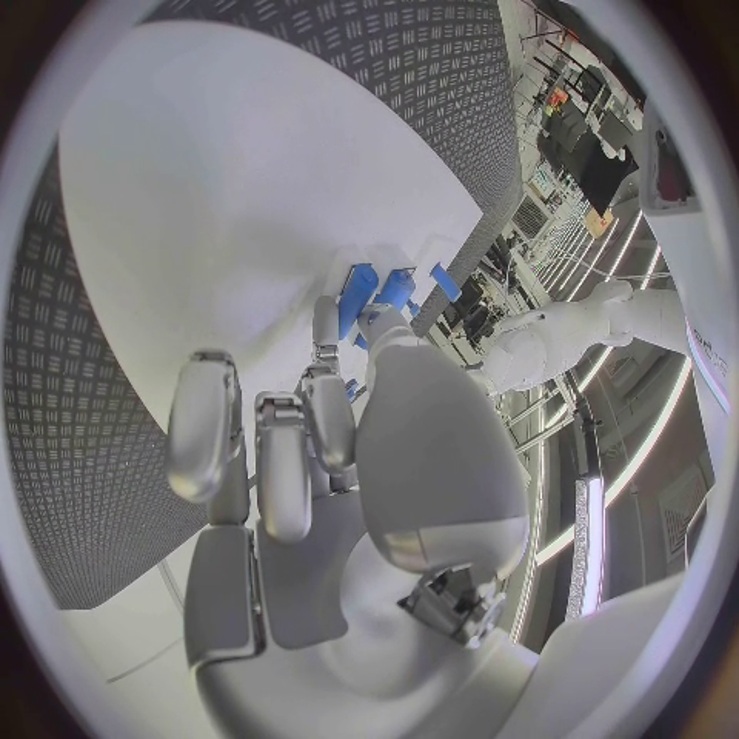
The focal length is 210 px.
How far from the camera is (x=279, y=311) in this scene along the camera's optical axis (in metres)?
0.11

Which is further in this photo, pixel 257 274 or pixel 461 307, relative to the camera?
pixel 461 307

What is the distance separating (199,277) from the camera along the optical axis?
0.199 feet

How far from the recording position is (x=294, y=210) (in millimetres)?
73

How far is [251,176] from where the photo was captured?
5.2 centimetres

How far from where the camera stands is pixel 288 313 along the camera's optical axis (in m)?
0.12

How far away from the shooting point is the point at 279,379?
0.537 feet

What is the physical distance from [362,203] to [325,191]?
0.089ft

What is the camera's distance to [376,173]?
0.288 ft

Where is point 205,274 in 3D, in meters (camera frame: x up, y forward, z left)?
(0.028, 0.062, 0.059)

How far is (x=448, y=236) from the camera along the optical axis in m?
0.22

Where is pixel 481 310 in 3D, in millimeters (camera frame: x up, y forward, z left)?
(435, 1721, -1102)

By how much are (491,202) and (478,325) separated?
1.74 metres

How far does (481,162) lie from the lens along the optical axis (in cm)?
15.2

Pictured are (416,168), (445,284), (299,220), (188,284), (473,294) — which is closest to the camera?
(188,284)

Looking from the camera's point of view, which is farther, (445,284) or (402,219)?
(445,284)

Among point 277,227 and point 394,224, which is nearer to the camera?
point 277,227

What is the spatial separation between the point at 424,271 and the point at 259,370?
0.21 m

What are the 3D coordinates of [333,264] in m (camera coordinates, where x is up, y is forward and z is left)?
(0.049, 0.115, 0.017)

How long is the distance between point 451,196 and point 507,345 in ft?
0.83

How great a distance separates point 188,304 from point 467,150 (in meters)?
0.21

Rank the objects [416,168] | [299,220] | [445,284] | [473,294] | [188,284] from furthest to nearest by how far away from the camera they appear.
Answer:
[473,294] → [445,284] → [416,168] → [299,220] → [188,284]
